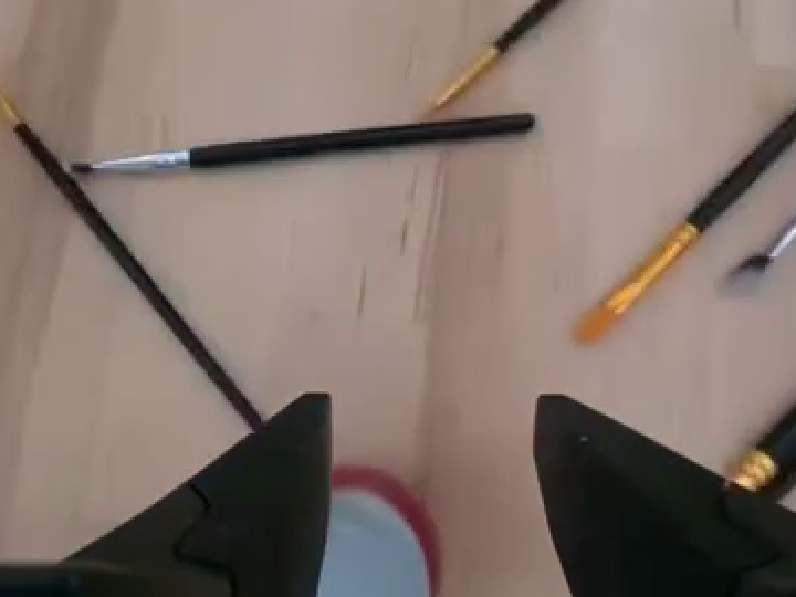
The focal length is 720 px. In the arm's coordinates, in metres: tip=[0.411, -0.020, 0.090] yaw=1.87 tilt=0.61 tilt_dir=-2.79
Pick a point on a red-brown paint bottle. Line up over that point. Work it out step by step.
Red-brown paint bottle: pixel (365, 582)
Where the gripper would land: (423, 463)
Gap right in the picture ≈ -0.012 m
Gap up in the picture ≈ -0.023 m
Picture right, in the arm's axes = (cos(yaw), sin(yaw)) = (cos(1.87), sin(1.87)) = (-0.295, 0.956)
Picture up, in the arm's axes = (-sin(yaw), cos(yaw)) = (-0.956, -0.295)
Move = gap right × picture right + gap up × picture up = -0.012 × (-0.295, 0.956) + (-0.023) × (-0.956, -0.295) = (0.026, -0.005) m
New position = tip + move = (0.411, -0.020) + (0.026, -0.005) = (0.437, -0.025) m
Distance to move = √(0.026² + (-0.005)²) = 0.026 m
Lined up before moving (within 0.02 m)? 0.026 ≥ 0.02, so no
